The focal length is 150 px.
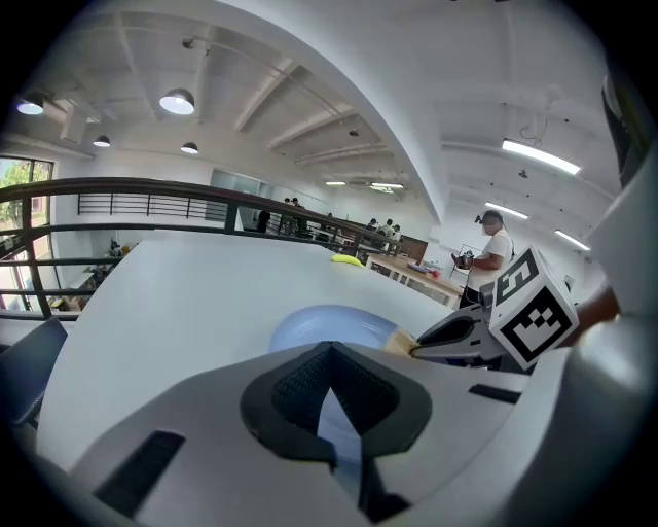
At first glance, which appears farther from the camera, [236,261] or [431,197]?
[431,197]

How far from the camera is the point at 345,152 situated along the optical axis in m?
4.143

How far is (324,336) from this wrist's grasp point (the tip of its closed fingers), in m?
0.146

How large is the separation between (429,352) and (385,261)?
1.490 m

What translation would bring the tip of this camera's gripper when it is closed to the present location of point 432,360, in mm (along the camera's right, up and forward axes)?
(120, -65, 42)

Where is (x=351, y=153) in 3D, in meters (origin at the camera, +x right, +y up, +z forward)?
(0.676, 3.323, 4.048)

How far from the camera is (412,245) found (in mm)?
5218

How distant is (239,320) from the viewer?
0.733ft

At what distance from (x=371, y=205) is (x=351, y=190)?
1054 millimetres

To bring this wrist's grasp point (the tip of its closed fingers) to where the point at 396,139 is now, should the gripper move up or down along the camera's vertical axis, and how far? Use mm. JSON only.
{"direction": "up", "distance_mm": 1527}

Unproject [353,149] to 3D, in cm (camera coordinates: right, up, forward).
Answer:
(72.1, 336.6, 390.6)

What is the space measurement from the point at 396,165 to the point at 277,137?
162.93 inches

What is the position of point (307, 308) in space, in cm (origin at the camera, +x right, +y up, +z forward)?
(-3.5, -7.5, 25.9)

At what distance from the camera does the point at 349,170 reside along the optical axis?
537.6 centimetres

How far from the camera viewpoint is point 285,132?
403.2 cm

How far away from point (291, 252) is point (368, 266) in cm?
115.4

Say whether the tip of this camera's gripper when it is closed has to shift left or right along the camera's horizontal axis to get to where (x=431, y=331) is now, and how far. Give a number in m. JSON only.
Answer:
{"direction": "right", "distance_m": 0.142}

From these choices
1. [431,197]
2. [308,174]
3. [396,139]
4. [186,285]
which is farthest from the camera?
[308,174]

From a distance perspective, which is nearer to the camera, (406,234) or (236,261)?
(236,261)

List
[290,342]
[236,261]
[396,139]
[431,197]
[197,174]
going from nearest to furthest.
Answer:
[290,342] → [236,261] → [396,139] → [431,197] → [197,174]

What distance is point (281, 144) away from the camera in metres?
4.509

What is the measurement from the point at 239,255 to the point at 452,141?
4214 millimetres

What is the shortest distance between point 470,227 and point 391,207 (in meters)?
2.822

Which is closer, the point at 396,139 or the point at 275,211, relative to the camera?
the point at 275,211

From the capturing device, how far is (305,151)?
4967mm

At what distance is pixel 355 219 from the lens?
19.588ft

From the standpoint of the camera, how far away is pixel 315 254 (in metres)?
0.846
